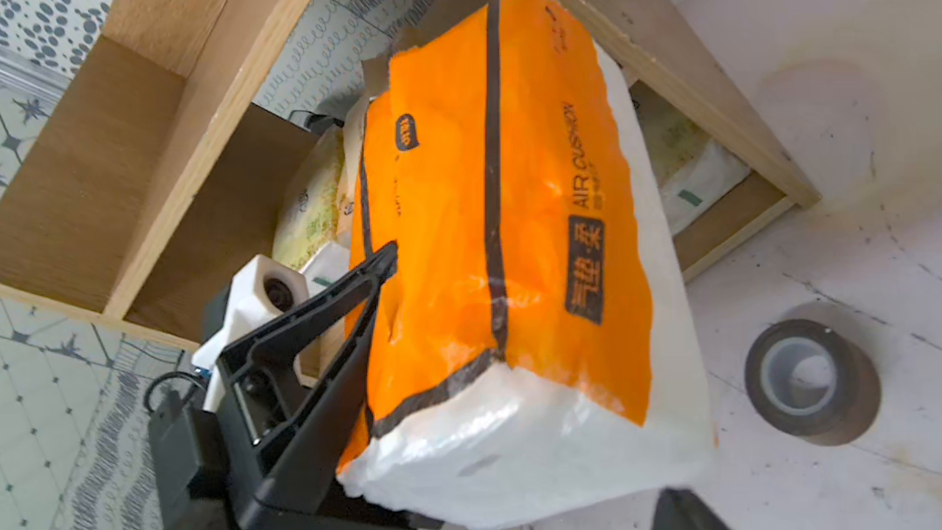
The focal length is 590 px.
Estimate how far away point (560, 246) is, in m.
0.144
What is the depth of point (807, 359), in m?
0.308
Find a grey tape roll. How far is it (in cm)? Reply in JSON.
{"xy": [810, 371], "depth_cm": 30.5}
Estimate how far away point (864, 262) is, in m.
0.326
